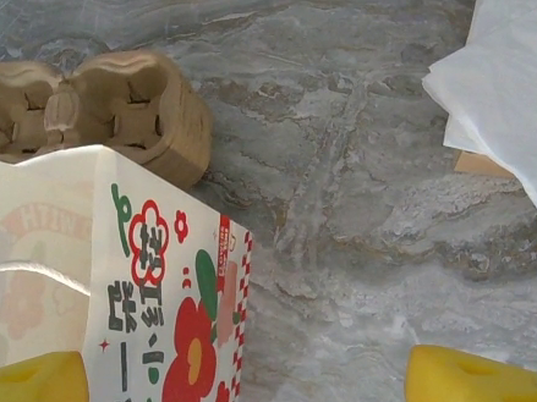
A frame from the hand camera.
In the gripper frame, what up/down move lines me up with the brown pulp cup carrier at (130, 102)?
The up/down move of the end effector in its own frame that lines it up with the brown pulp cup carrier at (130, 102) is 4.4 centimeters down.
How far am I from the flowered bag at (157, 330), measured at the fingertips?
Measured at the fingertips, my distance to the flowered bag at (157, 330) is 19.4 centimeters.
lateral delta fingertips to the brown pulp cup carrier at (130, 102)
With respect to the gripper tips, the lateral displacement of the brown pulp cup carrier at (130, 102) is 10.5 centimeters to the left.
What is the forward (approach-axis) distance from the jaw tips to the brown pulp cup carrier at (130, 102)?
Projected onto the approach axis, the distance from the fingertips to the brown pulp cup carrier at (130, 102) comes to 37.5 centimeters.
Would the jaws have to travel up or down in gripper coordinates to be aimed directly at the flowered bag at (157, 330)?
To aim directly at the flowered bag at (157, 330), the end effector must shift, in its own frame, down.
